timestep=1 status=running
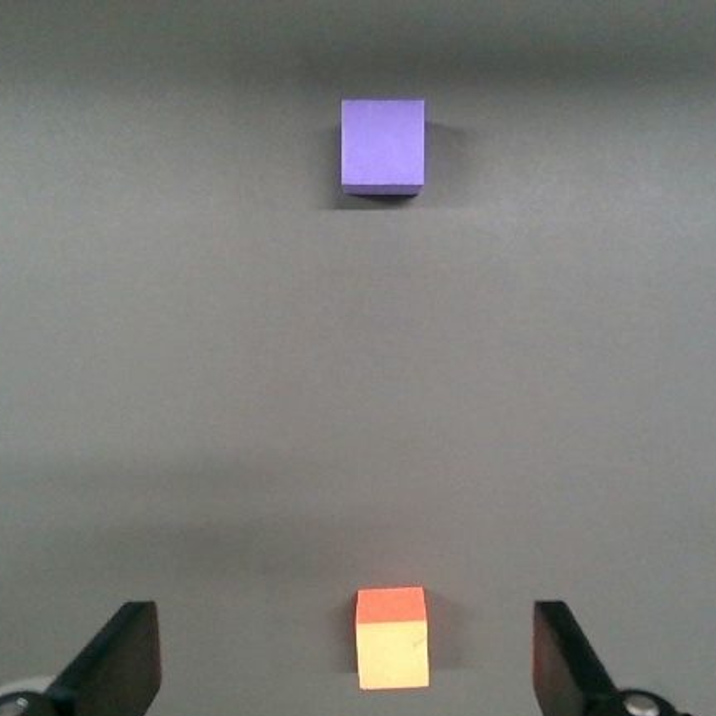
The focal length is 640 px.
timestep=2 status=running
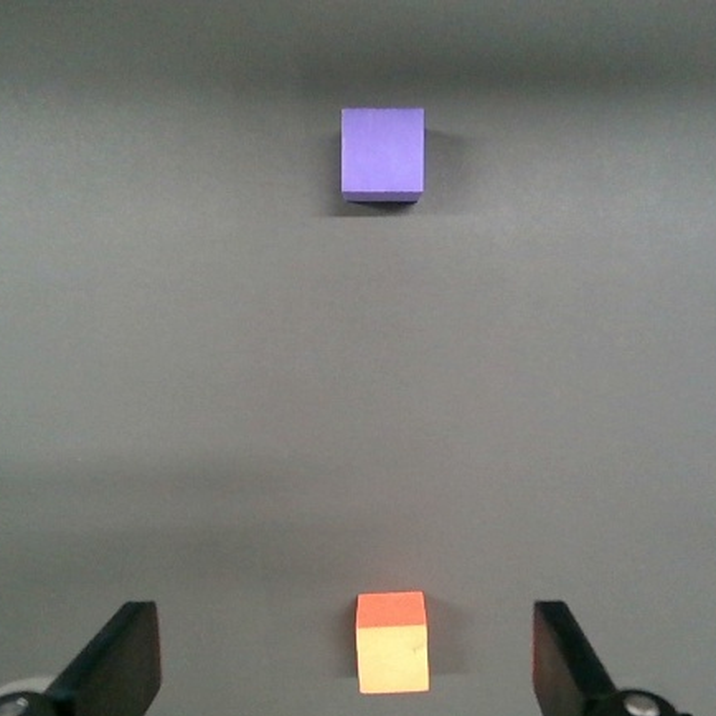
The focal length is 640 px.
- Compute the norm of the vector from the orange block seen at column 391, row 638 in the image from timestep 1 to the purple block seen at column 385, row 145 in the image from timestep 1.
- Measured in 3D, the distance from the orange block seen at column 391, row 638 in the image from timestep 1 to the purple block seen at column 385, row 145 in the image from timestep 1 is 400 millimetres.
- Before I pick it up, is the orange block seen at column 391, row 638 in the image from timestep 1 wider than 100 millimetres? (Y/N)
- N
